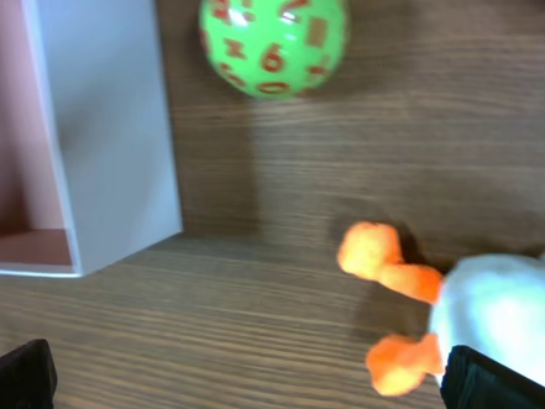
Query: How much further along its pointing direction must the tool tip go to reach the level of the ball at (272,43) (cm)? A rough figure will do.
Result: 10 centimeters from the fingertips.
